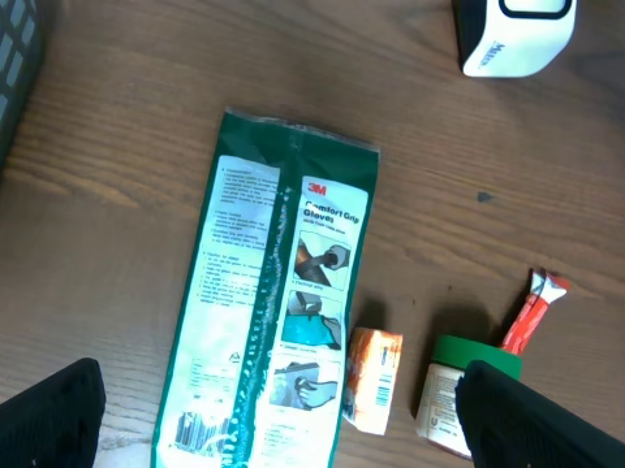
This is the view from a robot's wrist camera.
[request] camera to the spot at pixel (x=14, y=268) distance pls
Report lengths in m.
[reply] 0.326
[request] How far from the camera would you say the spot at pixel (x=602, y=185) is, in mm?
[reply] 457
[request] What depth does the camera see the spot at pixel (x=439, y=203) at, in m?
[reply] 0.415
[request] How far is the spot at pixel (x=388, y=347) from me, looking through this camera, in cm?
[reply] 32.8
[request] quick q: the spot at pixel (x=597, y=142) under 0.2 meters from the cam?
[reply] No.
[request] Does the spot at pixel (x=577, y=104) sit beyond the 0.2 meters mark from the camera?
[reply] Yes.
